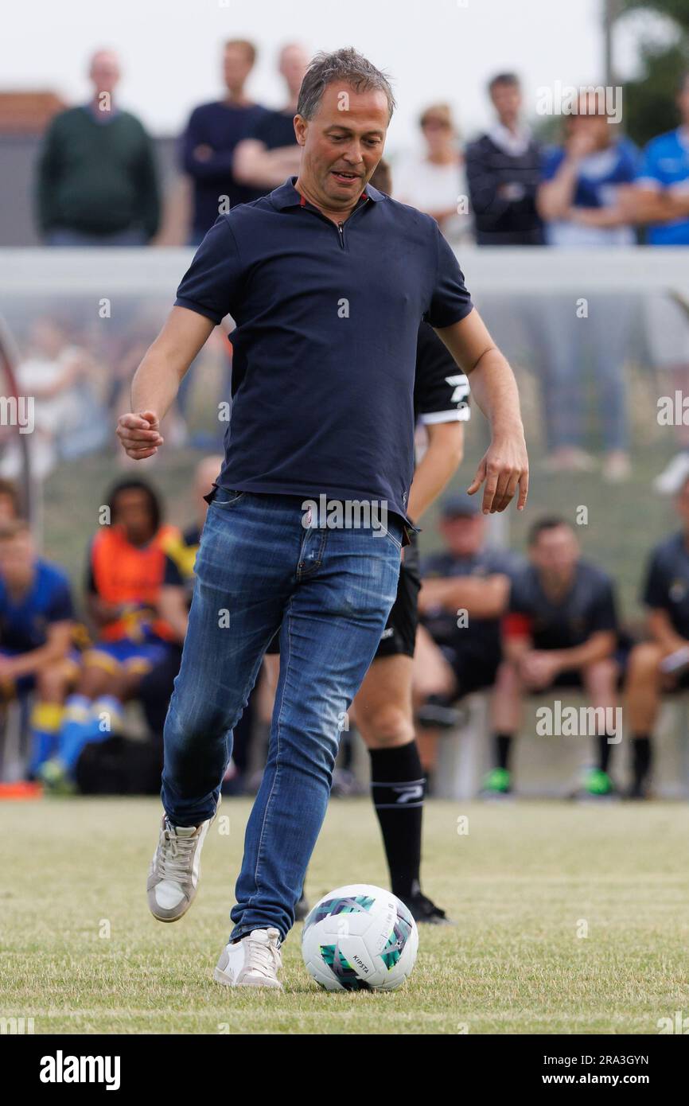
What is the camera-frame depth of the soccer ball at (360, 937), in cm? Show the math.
Edge pixels: (301, 940), (419, 940)
Actual span across the view ≈ 27.6 cm
Span in pixels = 419 − 301 = 118 px
Focal length ≈ 1840 px
Depth = focal length × actual span ÷ span in pixels = 1840 × 27.6 ÷ 118 = 430.4 cm
